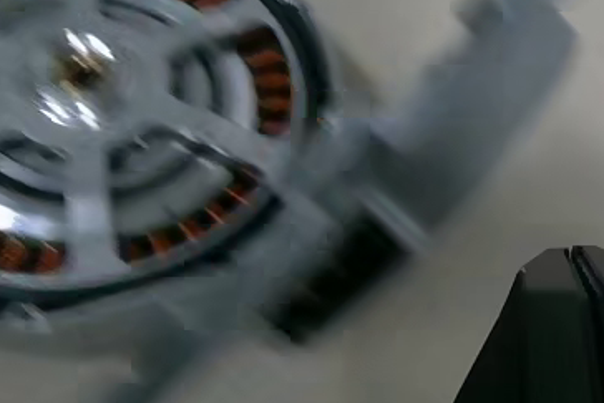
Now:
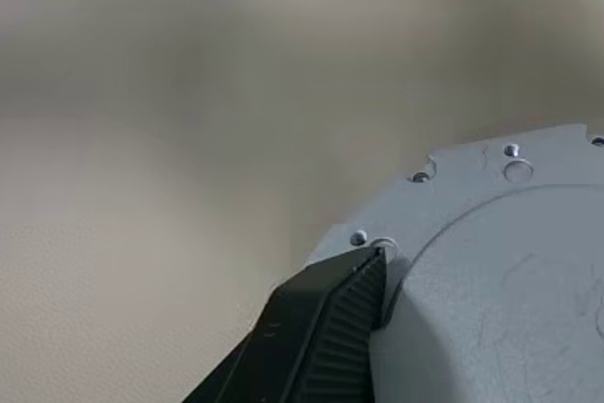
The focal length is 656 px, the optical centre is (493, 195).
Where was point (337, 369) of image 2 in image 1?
on the gripper
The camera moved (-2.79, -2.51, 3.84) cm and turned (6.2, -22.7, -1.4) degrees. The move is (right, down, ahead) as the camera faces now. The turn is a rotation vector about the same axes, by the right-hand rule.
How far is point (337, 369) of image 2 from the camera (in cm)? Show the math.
In image 1: it moves with the camera, so can't triangulate
Estimated depth ≈ 7.4 cm
